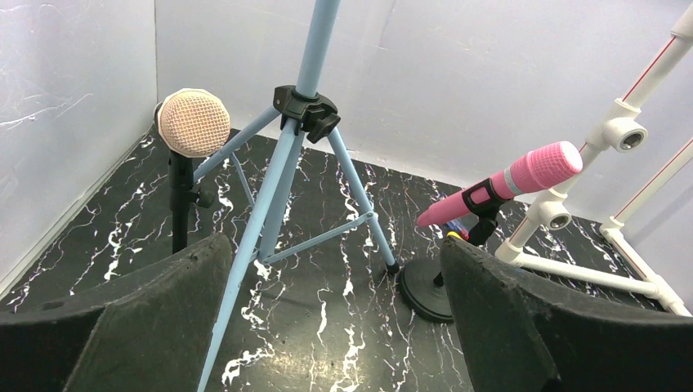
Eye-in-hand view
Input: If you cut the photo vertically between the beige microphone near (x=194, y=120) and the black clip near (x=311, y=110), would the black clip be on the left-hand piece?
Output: no
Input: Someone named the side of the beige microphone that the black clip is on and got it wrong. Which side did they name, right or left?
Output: left
